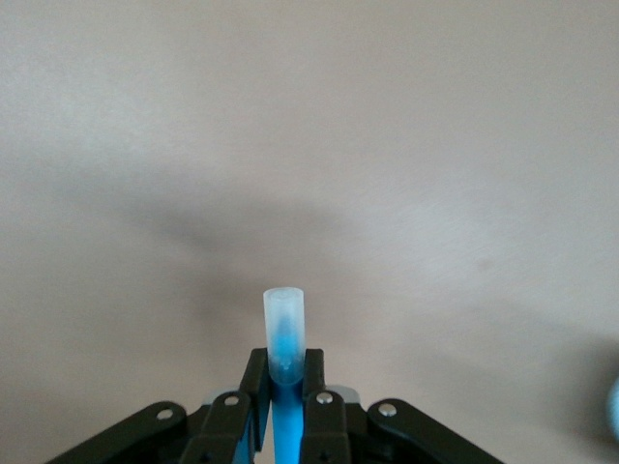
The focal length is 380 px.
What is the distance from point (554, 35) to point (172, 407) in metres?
0.334

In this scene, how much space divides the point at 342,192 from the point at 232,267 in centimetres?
10.1

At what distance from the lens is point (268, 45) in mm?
280

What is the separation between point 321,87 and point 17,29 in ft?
0.786

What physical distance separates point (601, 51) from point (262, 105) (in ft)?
0.818

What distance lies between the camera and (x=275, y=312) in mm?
144

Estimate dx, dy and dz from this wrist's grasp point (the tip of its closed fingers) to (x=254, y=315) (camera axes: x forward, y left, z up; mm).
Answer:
(122, 33, -3)

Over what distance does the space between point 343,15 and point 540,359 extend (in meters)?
0.295

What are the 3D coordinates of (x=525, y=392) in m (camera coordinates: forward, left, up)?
(0.278, -0.161, -0.120)

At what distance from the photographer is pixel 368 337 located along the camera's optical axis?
283 millimetres

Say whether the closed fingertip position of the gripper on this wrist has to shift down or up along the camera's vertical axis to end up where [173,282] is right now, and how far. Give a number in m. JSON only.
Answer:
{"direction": "up", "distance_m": 0.022}

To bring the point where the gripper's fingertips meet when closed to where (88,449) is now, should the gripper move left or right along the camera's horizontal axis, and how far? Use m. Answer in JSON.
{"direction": "left", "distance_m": 0.046}

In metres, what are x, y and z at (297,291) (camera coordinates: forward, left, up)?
(0.148, 0.006, -0.023)

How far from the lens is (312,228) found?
28.2cm

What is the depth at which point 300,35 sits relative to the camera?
27.9 centimetres

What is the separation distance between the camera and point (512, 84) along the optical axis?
27.2 cm

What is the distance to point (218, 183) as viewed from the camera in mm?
285

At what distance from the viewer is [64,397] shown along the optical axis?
0.294 metres

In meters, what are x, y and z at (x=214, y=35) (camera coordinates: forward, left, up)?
(0.282, 0.074, 0.150)

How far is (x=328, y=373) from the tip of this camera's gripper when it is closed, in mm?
132

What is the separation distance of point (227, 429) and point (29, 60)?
0.330m

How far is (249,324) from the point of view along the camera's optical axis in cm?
28.6
